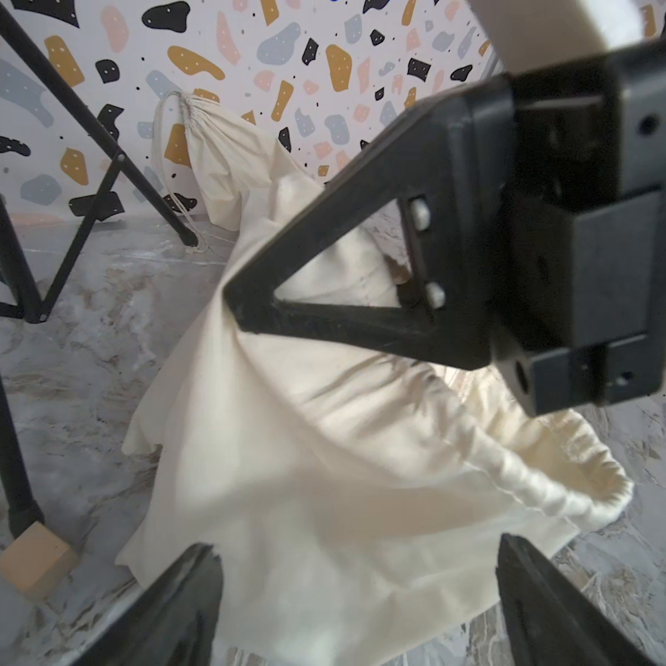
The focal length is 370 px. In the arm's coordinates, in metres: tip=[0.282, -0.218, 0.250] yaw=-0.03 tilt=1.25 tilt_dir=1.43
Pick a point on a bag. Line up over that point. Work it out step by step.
Bag: at (412, 465)
Where the gripper would land: (257, 664)
Gap right in the image ≈ 0.018 m
Gap up in the image ≈ 0.028 m
Image right, in the arm's axes = (cos(yaw), sin(yaw)) = (cos(-0.03), sin(-0.03)) = (1.000, -0.030)
Image up, in the arm's axes = (-sin(yaw), cos(yaw)) = (0.030, 1.000)
Move = gap right × image right + gap up × image up = 0.018 × (1.000, -0.030) + 0.028 × (0.030, 1.000) = (0.019, 0.027) m
New position = tip + move = (0.282, -0.218) + (0.019, 0.027) = (0.301, -0.191) m
Distance to move = √(0.019² + 0.027²) = 0.033 m
Already lined up (within 0.02 m)? 0.033 ≥ 0.02, so no
